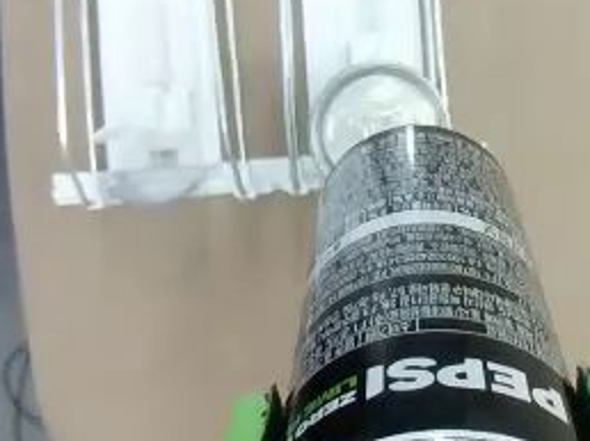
**Question:** quick q: pixel <236, 46> farther from cam than pixel <339, 341>?
**Answer:** yes

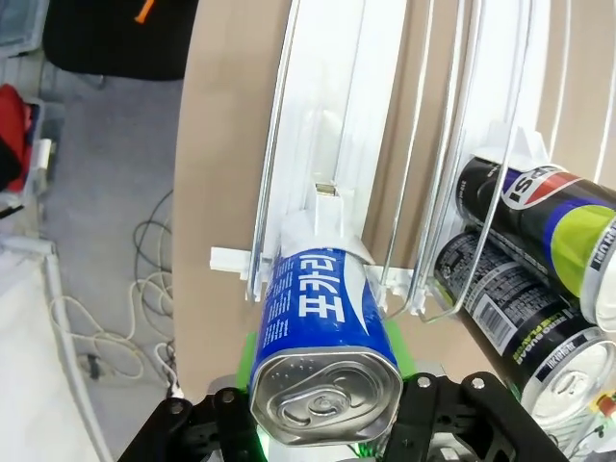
**Question:** quick q: pixel <37, 421> farther from cam than the blue can near <322, 328>?
**Answer:** yes

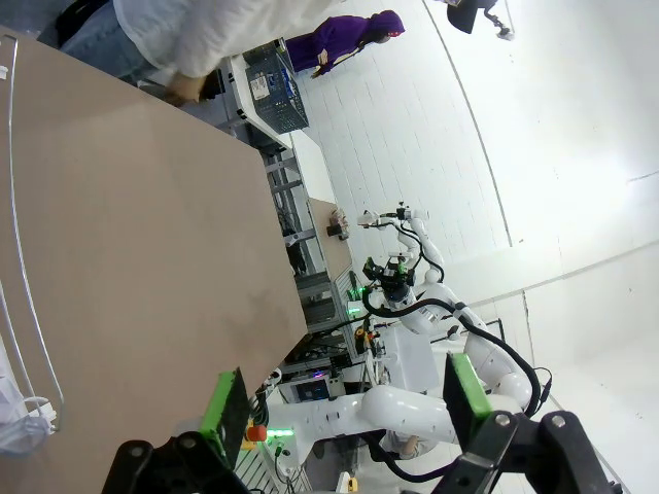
**Question:** quick q: pixel <620, 290> farther from cam than pixel <266, 240>?
**Answer:** yes

